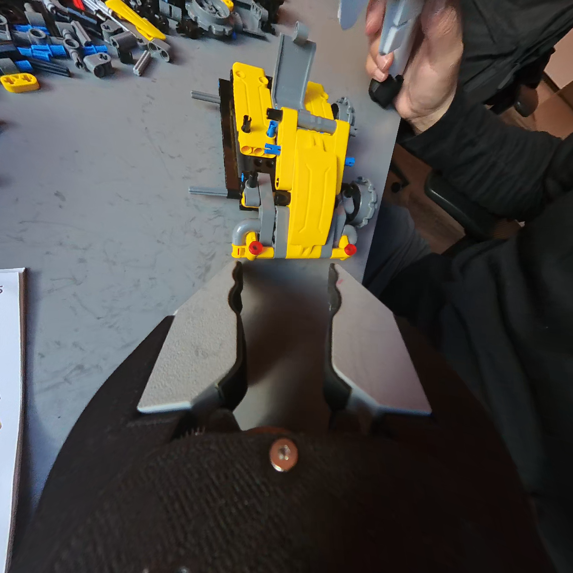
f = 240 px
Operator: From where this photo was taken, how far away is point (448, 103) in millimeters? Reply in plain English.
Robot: About 279 millimetres.
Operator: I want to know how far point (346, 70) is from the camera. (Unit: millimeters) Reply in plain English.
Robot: Roughly 286 millimetres.
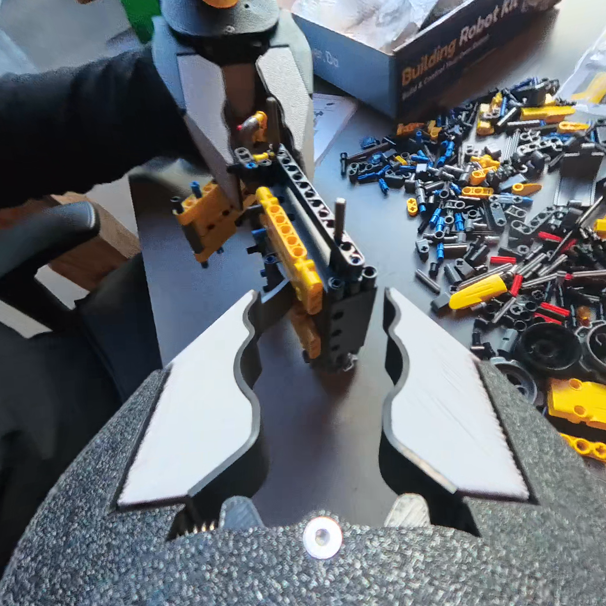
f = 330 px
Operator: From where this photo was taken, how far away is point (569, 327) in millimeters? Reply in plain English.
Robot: About 191 millimetres.
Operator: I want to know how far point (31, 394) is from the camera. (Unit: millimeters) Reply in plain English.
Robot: Roughly 313 millimetres.
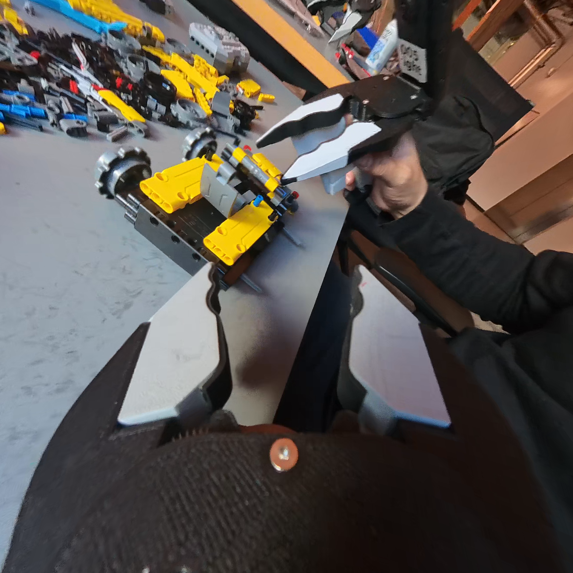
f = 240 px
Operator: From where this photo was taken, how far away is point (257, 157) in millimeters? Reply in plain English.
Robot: About 207 millimetres.
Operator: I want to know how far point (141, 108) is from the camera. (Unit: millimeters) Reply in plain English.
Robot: Roughly 226 millimetres.
